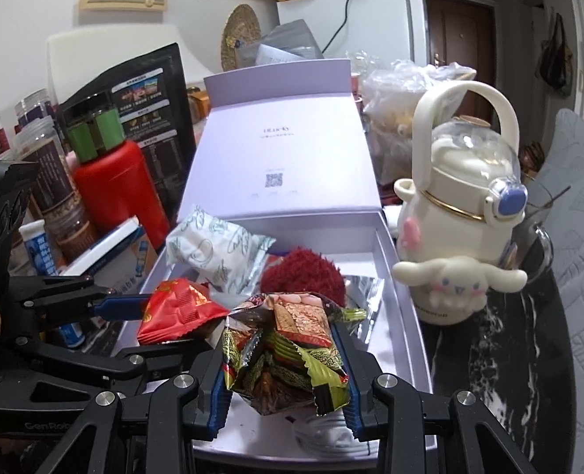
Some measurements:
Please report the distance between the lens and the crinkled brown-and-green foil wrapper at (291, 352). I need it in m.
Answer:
0.084 m.
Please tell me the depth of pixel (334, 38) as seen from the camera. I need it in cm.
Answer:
73.3 cm.
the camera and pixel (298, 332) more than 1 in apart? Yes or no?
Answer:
Yes.
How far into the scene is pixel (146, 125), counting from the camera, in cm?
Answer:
33.8 cm.
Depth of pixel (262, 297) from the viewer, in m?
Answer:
0.104 m.
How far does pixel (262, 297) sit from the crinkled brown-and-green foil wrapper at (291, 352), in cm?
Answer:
2.7 cm.
